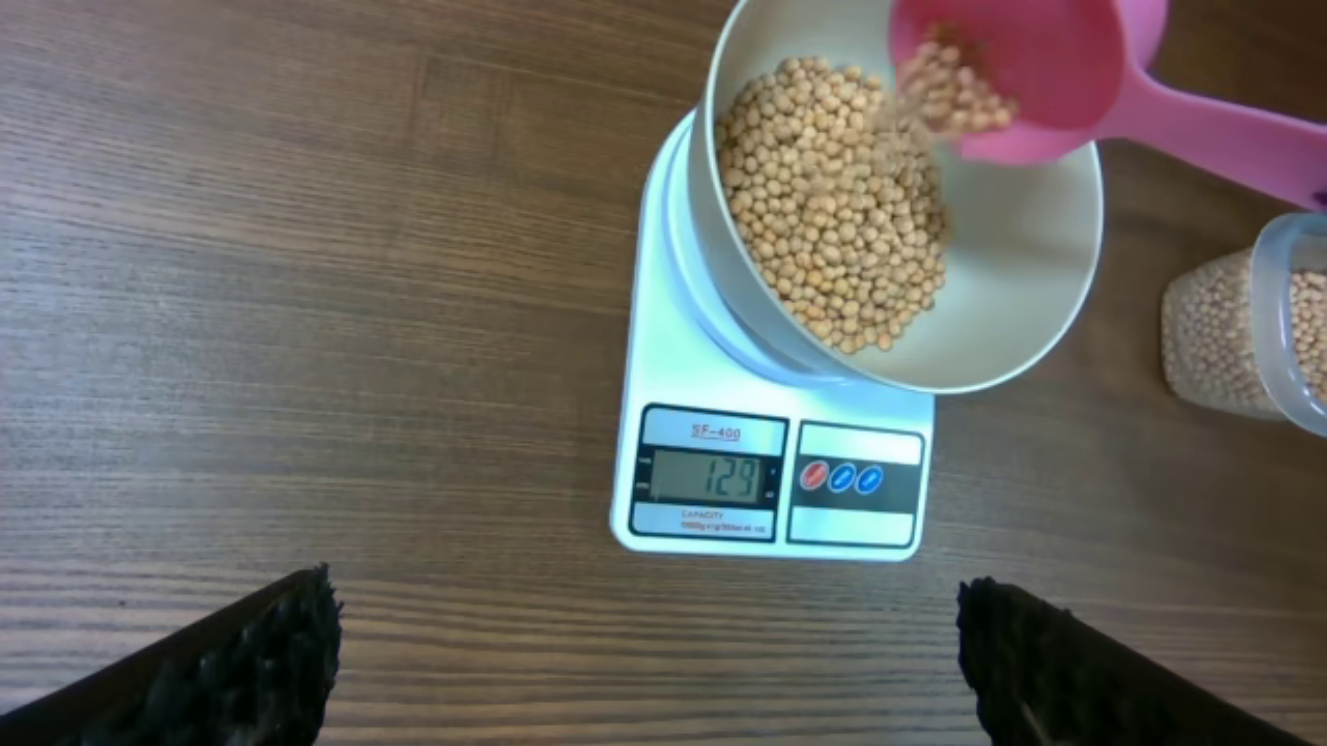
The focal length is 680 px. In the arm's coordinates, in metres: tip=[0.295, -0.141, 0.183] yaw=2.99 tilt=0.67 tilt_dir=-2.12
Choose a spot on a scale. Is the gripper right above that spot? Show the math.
Scale: at (772, 481)
Going straight down, the gripper lands at: (526, 522)
Offset right in the image ≈ 0.105 m
Offset up in the image ≈ 0.017 m
Image right, in the arm's axes = (cos(yaw), sin(yaw)) = (cos(2.99), sin(2.99)) = (-0.989, 0.151)
Image up, in the arm's axes = (-sin(yaw), cos(yaw)) = (-0.151, -0.989)
Move = offset right · image right + offset up · image up = 0.105 · (-0.989, 0.151) + 0.017 · (-0.151, -0.989) = (-0.106, -0.001) m
New position = tip + move = (0.295, -0.141) + (-0.106, -0.001) = (0.189, -0.142) m
Distance to move = √((-0.106)² + (-0.001)²) = 0.106 m
Lined up (within 0.02 m)? 0.106 ≥ 0.02, so no
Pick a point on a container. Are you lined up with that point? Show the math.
Container: at (1265, 330)
Going straight down, the gripper lands at: (526, 522)
Offset right in the image ≈ 0.355 m
Offset up in the image ≈ 0.094 m
Image right, in the arm's axes = (cos(yaw), sin(yaw)) = (cos(2.99), sin(2.99)) = (-0.989, 0.151)
Image up, in the arm's axes = (-sin(yaw), cos(yaw)) = (-0.151, -0.989)
Move = offset right · image right + offset up · image up = 0.355 · (-0.989, 0.151) + 0.094 · (-0.151, -0.989) = (-0.365, -0.039) m
New position = tip + move = (0.295, -0.141) + (-0.365, -0.039) = (-0.070, -0.180) m
Distance to move = √((-0.365)² + (-0.039)²) = 0.367 m
Lined up (within 0.02 m)? 0.367 ≥ 0.02, so no
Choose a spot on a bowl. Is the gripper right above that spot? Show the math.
Bowl: at (1037, 291)
Going straight down, the gripper lands at: (526, 522)
Offset right in the image ≈ 0.189 m
Offset up in the image ≈ 0.094 m
Image right, in the arm's axes = (cos(yaw), sin(yaw)) = (cos(2.99), sin(2.99)) = (-0.989, 0.151)
Image up, in the arm's axes = (-sin(yaw), cos(yaw)) = (-0.151, -0.989)
Move = offset right · image right + offset up · image up = 0.189 · (-0.989, 0.151) + 0.094 · (-0.151, -0.989) = (-0.201, -0.064) m
New position = tip + move = (0.295, -0.141) + (-0.201, -0.064) = (0.094, -0.205) m
Distance to move = √((-0.201)² + (-0.064)²) = 0.211 m
Lined up (within 0.02 m)? 0.211 ≥ 0.02, so no
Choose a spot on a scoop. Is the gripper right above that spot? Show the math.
Scoop: at (1037, 83)
Going straight down, the gripper lands at: (526, 522)
Offset right in the image ≈ 0.132 m
Offset up in the image ≈ 0.136 m
Image right, in the arm's axes = (cos(yaw), sin(yaw)) = (cos(2.99), sin(2.99)) = (-0.989, 0.151)
Image up, in the arm's axes = (-sin(yaw), cos(yaw)) = (-0.151, -0.989)
Move = offset right · image right + offset up · image up = 0.132 · (-0.989, 0.151) + 0.136 · (-0.151, -0.989) = (-0.151, -0.115) m
New position = tip + move = (0.295, -0.141) + (-0.151, -0.115) = (0.144, -0.256) m
Distance to move = √((-0.151)² + (-0.115)²) = 0.190 m
Lined up (within 0.02 m)? 0.190 ≥ 0.02, so no
